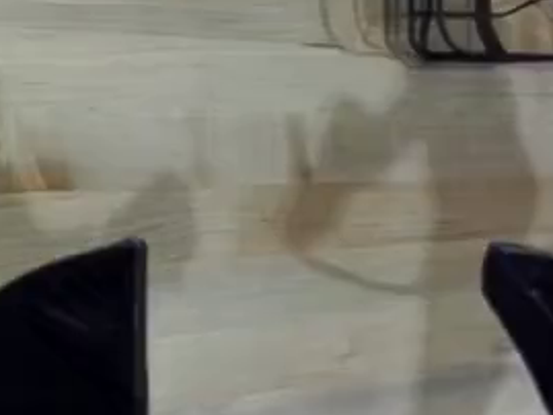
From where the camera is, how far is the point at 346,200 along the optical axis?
52.6 cm

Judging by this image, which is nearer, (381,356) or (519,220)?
(381,356)

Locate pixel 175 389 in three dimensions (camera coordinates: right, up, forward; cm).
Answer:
(-6.2, -11.3, 45.9)

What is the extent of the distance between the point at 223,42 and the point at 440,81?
7.06 inches

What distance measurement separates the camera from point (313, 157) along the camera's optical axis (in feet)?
1.675

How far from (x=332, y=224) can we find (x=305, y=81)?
0.098m

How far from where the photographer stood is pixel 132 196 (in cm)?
44.0

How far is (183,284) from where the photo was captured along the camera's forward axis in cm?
46.0

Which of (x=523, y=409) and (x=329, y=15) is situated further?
(x=523, y=409)

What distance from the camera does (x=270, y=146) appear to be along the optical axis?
492mm

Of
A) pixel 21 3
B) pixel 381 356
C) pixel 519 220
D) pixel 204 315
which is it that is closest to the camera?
pixel 21 3

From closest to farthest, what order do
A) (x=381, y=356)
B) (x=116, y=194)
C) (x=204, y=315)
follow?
1. (x=116, y=194)
2. (x=204, y=315)
3. (x=381, y=356)

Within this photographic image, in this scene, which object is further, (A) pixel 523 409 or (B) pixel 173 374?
(A) pixel 523 409

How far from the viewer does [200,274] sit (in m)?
0.467

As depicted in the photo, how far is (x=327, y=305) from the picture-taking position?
20.49 inches

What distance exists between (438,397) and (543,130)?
224 millimetres

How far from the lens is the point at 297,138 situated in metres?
0.503

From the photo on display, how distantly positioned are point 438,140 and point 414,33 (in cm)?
7.8

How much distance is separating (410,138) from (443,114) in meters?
0.035

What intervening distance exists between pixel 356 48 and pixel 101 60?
18.5 centimetres

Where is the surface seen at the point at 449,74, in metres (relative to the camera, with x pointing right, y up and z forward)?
(0.122, 0.096, 0.574)

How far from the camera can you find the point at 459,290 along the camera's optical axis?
0.586 metres

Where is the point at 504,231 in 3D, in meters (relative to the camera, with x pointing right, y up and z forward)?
(0.170, -0.018, 0.608)
